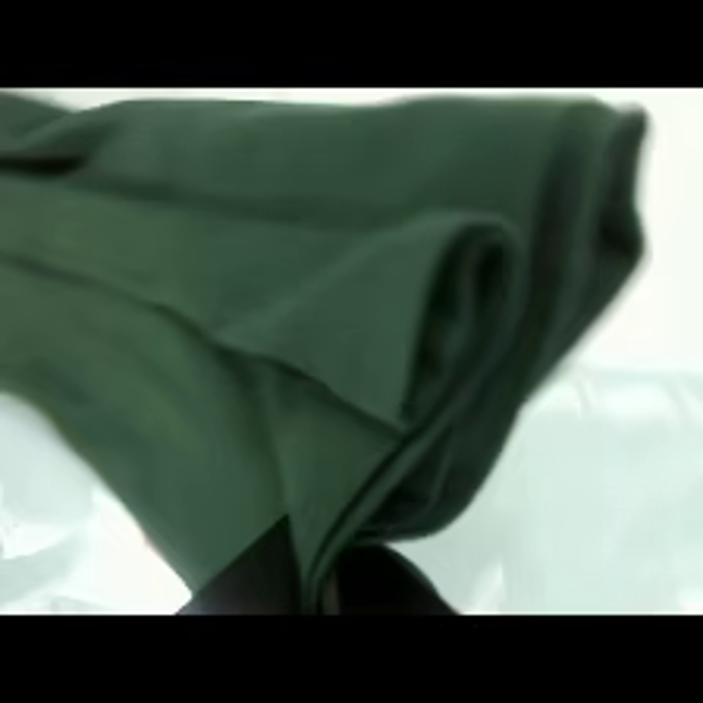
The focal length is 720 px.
**Camera-to-pixel column 638, row 453 range? [millimeters]**
About 306 mm.

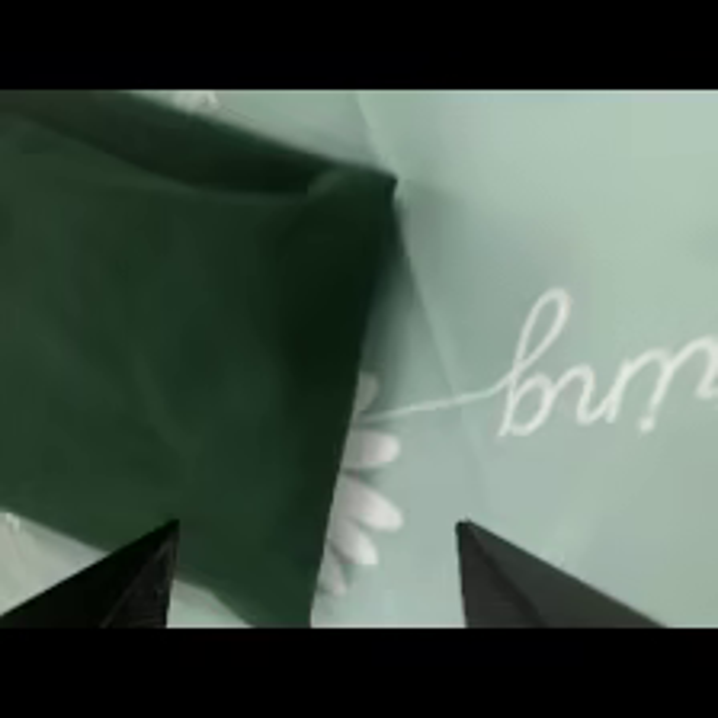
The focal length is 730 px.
**Camera-to-pixel column 533, row 402 range? [millimeters]**
About 209 mm.

